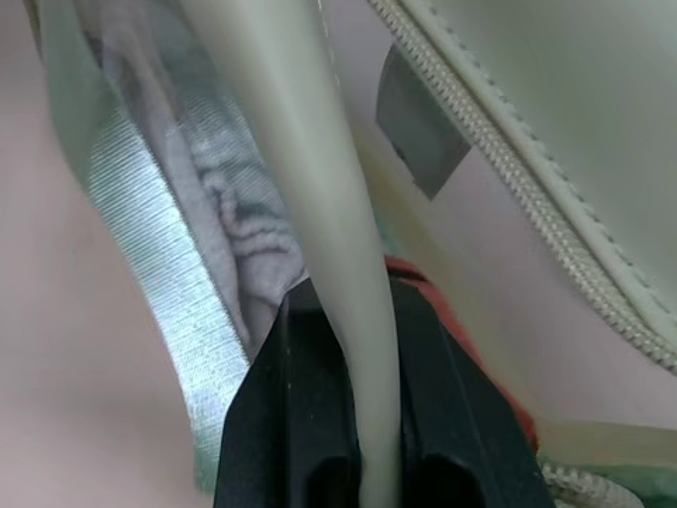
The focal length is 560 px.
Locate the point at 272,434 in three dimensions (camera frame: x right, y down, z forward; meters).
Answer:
(-0.007, 0.019, 0.059)

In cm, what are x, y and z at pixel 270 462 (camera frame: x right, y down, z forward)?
(-0.7, 2.1, 5.7)

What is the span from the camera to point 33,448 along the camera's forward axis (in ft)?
0.525

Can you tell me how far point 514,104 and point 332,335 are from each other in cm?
5.1

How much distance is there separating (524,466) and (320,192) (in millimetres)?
35

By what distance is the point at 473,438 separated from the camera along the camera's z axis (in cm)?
6.0

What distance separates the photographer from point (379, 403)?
0.062m

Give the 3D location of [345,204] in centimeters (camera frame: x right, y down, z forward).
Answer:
(0.1, -0.5, 6.1)

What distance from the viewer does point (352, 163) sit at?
2.40 inches

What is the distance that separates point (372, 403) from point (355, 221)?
0.066 ft

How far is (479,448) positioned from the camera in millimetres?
59

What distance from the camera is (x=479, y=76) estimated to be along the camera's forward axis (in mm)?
90

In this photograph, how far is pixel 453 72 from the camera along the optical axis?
0.087 meters

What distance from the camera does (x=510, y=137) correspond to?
0.285 ft

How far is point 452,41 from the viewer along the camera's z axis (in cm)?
8.8
